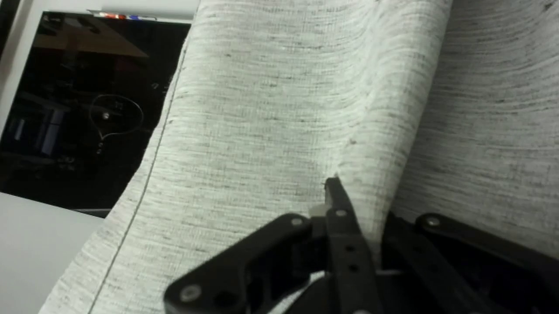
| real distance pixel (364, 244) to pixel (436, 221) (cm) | 4 |
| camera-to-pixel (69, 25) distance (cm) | 168 |
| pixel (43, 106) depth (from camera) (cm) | 159 |
